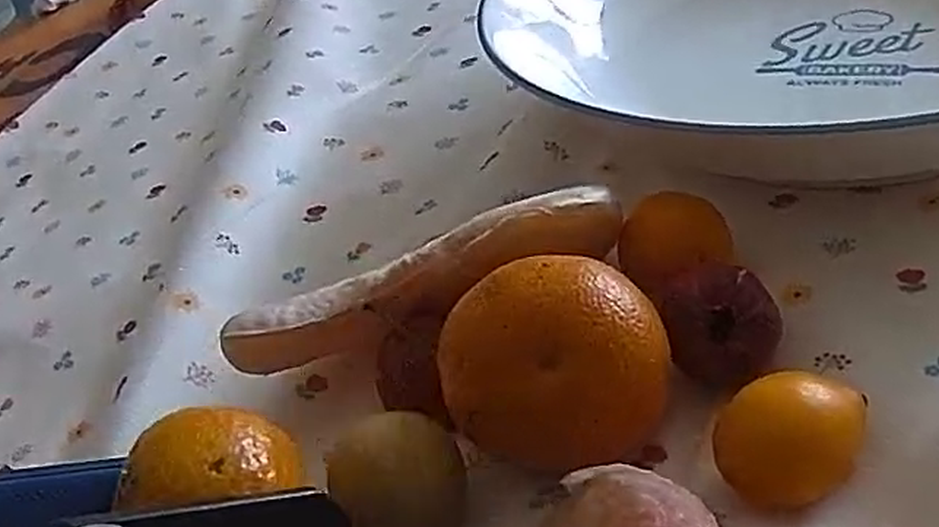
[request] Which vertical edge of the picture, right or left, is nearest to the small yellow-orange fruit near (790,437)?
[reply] Right
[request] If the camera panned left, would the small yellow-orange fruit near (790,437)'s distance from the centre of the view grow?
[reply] Yes
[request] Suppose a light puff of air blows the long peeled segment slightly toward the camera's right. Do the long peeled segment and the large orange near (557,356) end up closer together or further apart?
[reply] Closer together
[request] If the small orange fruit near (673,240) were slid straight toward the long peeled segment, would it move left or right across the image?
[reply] Left
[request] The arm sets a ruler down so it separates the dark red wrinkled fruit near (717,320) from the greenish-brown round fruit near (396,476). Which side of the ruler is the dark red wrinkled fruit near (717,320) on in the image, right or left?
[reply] Right
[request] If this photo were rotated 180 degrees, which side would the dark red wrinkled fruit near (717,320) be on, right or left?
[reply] Left
